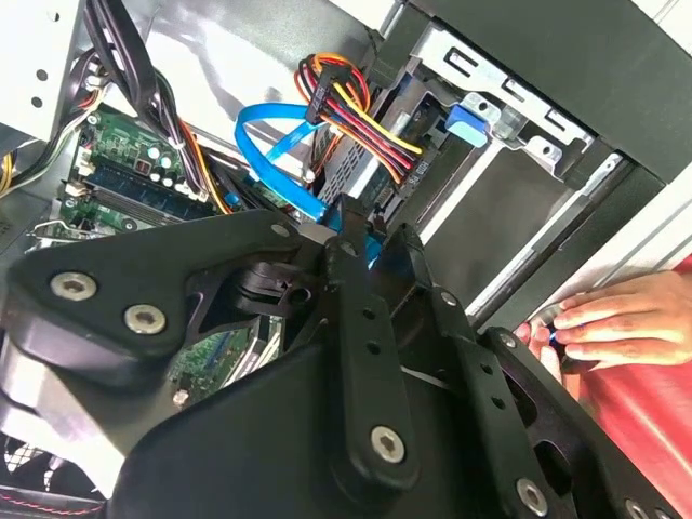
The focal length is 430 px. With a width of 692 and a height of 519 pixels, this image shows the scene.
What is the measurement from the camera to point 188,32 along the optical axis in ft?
0.926

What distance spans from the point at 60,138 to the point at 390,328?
0.998 feet

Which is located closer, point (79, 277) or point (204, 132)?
point (79, 277)

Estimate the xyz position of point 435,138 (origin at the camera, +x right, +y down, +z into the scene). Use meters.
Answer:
(0.038, -0.049, 0.177)

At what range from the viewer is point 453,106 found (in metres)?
0.167

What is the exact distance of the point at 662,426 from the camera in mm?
552

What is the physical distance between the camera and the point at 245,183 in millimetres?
284

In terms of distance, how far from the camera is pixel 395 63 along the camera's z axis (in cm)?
14.4

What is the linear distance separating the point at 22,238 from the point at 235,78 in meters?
0.189

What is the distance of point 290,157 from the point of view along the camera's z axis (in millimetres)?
329

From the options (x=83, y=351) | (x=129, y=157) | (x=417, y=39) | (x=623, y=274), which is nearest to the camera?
(x=83, y=351)

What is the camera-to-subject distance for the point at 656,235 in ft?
1.362

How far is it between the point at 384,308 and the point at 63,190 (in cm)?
32.6

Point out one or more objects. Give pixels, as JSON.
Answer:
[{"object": "blue flat cable", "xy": [276, 151]}]

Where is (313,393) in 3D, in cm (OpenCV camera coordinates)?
(-0.6, 2.5, 7.8)

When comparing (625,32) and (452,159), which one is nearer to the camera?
(625,32)

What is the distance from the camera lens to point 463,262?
0.264 m
